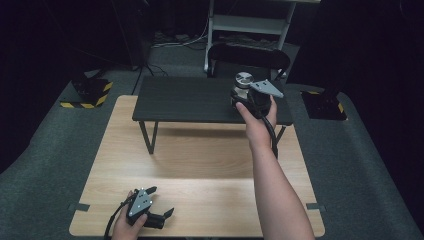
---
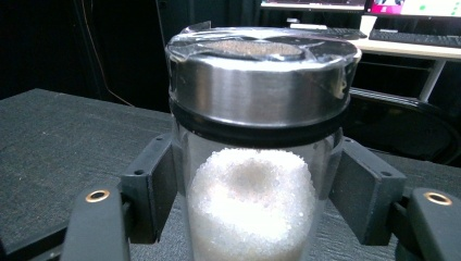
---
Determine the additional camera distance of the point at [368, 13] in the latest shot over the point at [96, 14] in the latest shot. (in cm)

44cm

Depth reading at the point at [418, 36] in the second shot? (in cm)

140cm

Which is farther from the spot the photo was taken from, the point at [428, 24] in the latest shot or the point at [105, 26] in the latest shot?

The point at [428, 24] in the latest shot

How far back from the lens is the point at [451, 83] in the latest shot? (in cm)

148cm

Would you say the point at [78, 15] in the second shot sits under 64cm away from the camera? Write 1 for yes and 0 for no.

0

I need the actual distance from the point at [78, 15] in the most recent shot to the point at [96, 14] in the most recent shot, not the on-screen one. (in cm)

8cm

